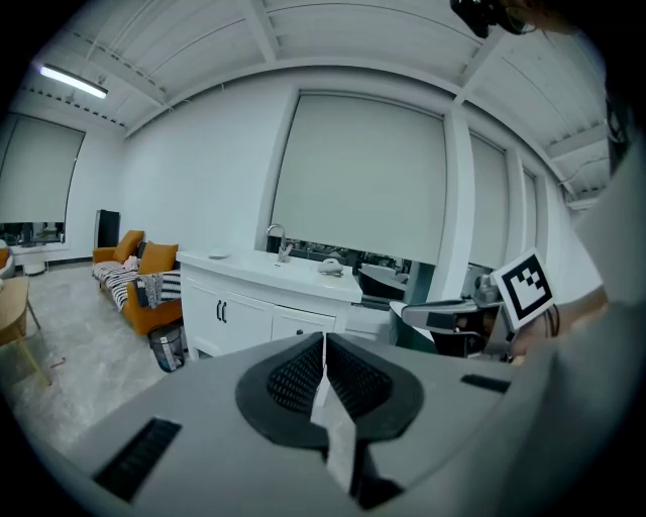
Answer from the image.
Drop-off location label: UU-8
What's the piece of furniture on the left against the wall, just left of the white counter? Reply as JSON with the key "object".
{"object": "orange sofa"}

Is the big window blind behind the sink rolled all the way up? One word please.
No

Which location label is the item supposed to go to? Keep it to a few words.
Location UU-8

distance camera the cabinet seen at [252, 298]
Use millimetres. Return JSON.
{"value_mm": 692}

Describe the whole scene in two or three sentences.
A wide fisheye view of a bright white room with a beamed ceiling and large windows with pale blinds. A white counter with a sink and faucet stands in the middle, with seating and a bin off to the left. A black gripper is in the foreground, and someone's arm is at the right near a device with a black-and-white square marker.

